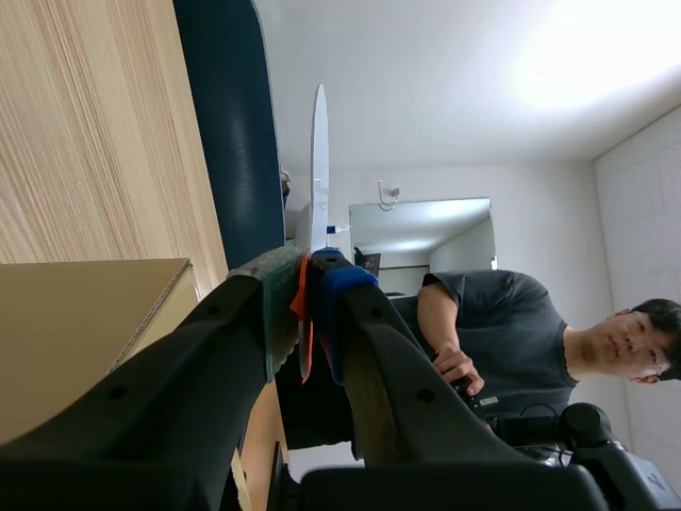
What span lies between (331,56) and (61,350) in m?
1.66

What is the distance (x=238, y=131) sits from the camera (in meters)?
0.55

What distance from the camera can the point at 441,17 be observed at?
1396 millimetres

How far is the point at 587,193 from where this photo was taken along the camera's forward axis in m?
2.76

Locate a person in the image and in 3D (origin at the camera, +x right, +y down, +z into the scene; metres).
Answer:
[500, 331], at (0.386, 0.197, 1.044)

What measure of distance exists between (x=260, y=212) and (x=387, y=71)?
52.27 inches

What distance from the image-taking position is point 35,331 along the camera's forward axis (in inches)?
5.26

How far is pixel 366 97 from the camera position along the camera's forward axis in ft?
6.24

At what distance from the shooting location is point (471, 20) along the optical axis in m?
1.42

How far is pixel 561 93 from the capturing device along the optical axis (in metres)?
1.92

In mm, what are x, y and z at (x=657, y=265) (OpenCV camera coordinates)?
(1712, 69, 2268)

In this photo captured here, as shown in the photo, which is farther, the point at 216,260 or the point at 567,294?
the point at 567,294

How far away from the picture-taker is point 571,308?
269.4cm

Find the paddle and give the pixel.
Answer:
(317, 160)

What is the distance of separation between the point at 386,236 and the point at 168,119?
294.4 cm

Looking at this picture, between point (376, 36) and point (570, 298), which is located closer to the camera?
point (376, 36)

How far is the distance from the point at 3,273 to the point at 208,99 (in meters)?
0.40

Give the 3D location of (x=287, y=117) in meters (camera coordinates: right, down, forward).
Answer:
(-0.295, -0.674, 2.070)

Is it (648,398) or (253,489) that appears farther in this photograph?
(648,398)
